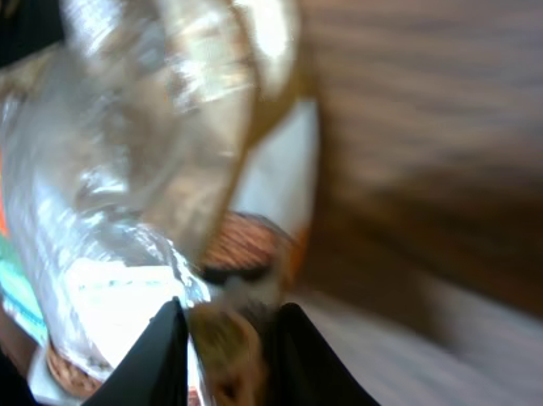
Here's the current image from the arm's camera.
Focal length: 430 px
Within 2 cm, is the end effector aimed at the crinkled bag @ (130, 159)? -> no
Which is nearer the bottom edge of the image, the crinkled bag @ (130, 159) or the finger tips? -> the finger tips
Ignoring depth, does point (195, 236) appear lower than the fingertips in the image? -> no
